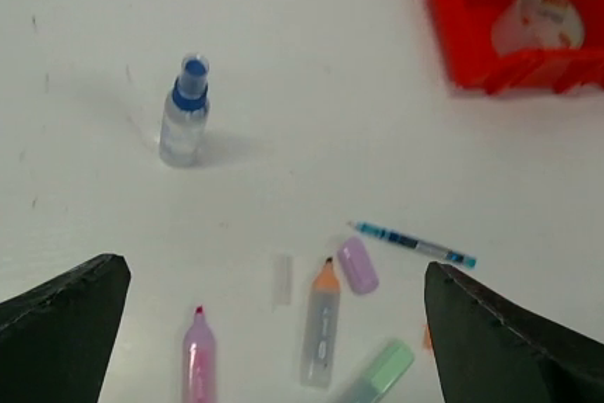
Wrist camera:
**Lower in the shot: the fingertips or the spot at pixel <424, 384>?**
The spot at pixel <424, 384> is lower in the shot.

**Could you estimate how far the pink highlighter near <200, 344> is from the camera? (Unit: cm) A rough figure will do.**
In this image, the depth of the pink highlighter near <200, 344> is roughly 41cm.

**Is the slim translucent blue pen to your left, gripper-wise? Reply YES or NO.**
NO

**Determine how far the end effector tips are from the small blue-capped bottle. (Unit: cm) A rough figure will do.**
The separation between the fingertips and the small blue-capped bottle measures 24cm.

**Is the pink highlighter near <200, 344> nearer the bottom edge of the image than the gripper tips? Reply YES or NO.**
YES.

